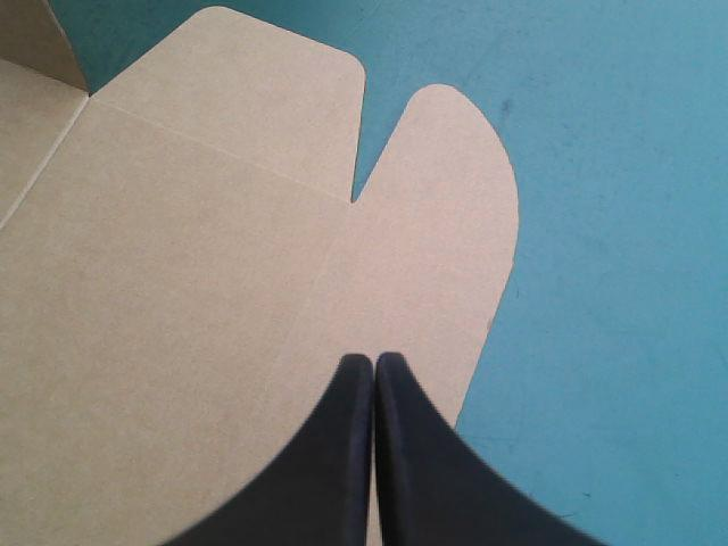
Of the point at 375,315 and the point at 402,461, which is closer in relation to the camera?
the point at 402,461

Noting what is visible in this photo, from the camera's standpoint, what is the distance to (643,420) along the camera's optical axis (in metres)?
0.300

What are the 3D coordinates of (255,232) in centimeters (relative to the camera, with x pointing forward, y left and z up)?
(32.9, 6.3, 0.8)

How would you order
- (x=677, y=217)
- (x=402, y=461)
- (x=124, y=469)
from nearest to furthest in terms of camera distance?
(x=402, y=461)
(x=124, y=469)
(x=677, y=217)

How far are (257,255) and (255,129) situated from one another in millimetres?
83

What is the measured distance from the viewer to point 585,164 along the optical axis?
0.348 metres

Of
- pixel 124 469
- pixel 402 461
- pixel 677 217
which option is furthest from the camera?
pixel 677 217

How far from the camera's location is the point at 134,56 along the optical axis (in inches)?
14.47

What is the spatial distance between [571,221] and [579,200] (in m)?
0.015

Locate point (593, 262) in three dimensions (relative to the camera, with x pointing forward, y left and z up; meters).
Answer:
(0.328, -0.134, -0.009)

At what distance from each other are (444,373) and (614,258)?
4.80 inches

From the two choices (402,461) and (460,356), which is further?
(460,356)

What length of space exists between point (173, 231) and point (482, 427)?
0.671 feet

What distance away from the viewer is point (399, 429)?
8.7 centimetres

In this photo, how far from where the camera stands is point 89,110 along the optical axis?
1.161 ft

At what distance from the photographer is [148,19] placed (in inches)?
14.85

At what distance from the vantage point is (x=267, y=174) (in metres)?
0.341

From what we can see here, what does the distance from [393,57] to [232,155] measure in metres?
0.124

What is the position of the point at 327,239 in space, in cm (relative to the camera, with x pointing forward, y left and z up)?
(32.8, 2.1, 0.4)

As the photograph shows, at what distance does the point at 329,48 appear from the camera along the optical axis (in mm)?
372

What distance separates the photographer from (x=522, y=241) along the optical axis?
0.331 m

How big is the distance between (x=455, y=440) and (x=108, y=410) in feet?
0.863
